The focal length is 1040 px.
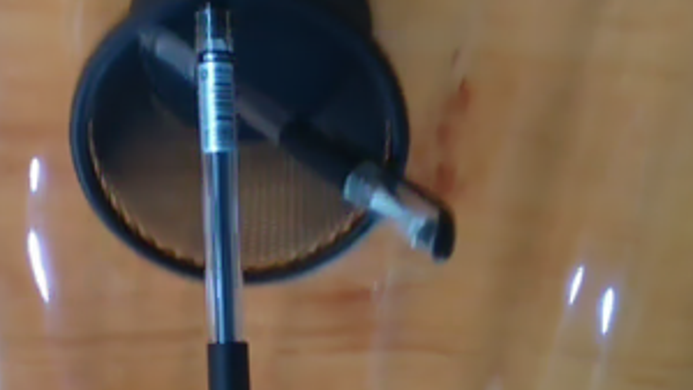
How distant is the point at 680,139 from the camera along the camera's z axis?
385 mm

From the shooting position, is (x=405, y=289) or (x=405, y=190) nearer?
(x=405, y=190)

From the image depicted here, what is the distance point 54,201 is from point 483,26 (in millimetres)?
169

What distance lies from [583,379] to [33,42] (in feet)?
0.830

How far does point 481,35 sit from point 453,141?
1.57 inches

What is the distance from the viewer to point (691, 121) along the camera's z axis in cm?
38.3

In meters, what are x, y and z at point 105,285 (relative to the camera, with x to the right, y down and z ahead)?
(-0.095, 0.035, 0.403)

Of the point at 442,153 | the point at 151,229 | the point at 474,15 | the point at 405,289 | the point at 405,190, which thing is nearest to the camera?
the point at 405,190

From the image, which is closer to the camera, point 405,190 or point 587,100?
point 405,190

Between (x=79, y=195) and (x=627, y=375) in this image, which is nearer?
(x=79, y=195)

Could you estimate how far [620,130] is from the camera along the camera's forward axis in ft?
1.256

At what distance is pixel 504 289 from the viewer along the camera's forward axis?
1.351ft

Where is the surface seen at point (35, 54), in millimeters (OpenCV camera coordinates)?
(-109, -50, 359)

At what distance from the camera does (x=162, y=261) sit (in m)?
0.290

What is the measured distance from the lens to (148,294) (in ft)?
1.335

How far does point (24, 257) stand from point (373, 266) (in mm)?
136

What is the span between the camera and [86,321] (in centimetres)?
41.1

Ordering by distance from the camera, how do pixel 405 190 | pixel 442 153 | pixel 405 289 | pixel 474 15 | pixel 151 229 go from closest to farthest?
pixel 405 190, pixel 151 229, pixel 474 15, pixel 442 153, pixel 405 289

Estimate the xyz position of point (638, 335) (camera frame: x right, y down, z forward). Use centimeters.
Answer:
(11.5, 5.6, 42.4)

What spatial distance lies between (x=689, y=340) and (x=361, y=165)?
0.205 meters

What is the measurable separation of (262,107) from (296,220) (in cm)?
3.7

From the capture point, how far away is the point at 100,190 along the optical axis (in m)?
0.279

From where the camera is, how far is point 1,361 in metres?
0.418
